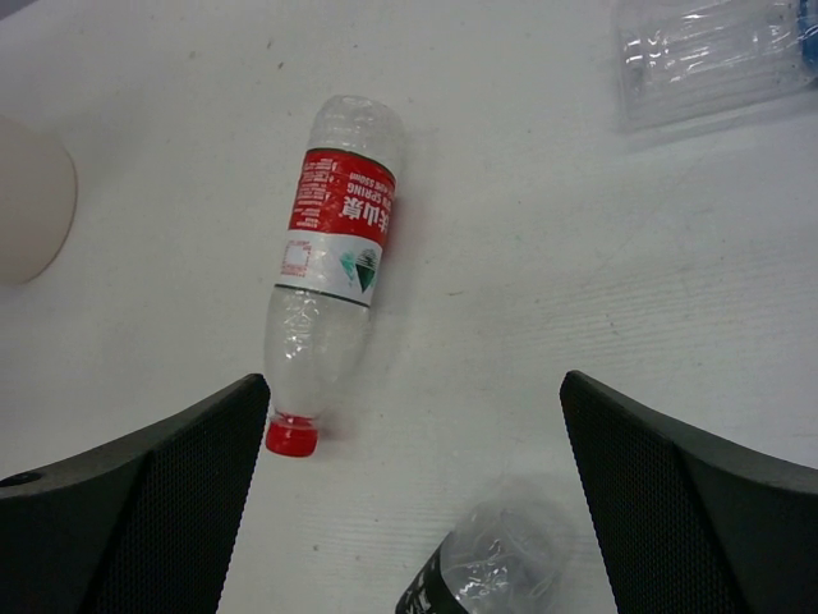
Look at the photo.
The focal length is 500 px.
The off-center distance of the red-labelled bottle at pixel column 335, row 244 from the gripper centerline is 4.8 centimetres to the left.
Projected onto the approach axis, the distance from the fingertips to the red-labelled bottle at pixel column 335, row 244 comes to 13.9 centimetres.
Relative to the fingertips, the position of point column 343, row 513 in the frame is lower.
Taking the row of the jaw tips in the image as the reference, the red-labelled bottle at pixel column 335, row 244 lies above it.
